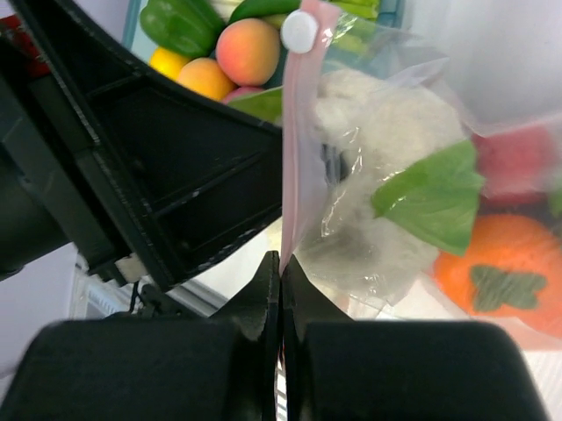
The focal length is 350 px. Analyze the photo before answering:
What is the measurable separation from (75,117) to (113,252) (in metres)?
0.043

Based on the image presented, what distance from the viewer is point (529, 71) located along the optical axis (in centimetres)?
31.3

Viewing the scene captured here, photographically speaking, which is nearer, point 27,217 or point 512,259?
point 27,217

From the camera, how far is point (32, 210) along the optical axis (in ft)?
0.365

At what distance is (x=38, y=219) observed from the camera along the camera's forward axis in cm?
11.4

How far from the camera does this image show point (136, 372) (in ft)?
0.102

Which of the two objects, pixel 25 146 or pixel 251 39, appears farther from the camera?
pixel 251 39

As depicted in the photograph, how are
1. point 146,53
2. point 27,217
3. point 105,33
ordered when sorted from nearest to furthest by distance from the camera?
point 105,33 → point 27,217 → point 146,53

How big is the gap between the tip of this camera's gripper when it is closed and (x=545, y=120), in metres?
0.303

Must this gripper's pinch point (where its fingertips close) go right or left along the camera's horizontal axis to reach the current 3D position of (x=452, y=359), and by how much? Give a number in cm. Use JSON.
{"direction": "right", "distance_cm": 1.7}

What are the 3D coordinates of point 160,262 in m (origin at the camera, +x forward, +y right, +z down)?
(0.102, -0.037, 0.014)

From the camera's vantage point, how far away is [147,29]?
0.418m

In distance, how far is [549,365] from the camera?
0.318 metres

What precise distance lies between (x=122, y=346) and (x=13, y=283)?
75.9 centimetres

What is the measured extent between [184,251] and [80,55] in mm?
63

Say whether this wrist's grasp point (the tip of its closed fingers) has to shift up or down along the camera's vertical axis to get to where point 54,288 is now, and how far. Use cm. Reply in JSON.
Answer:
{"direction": "down", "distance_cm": 12.9}

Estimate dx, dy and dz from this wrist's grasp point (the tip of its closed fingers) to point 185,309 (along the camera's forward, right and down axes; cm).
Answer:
(38.9, -15.3, 13.0)

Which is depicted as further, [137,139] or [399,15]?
[399,15]

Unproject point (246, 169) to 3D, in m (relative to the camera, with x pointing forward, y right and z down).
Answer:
(0.123, -0.014, -0.016)

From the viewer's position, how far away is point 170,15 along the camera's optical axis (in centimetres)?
40.4

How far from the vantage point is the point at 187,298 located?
546 millimetres

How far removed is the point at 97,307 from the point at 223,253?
679 millimetres

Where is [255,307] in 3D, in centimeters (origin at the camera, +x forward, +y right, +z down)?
(8.6, -0.7, 2.3)

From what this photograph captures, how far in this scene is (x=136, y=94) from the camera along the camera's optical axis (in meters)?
0.103

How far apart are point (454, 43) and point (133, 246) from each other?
1.216ft

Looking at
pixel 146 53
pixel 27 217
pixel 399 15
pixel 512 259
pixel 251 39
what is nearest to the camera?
pixel 27 217

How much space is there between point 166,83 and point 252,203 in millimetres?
48
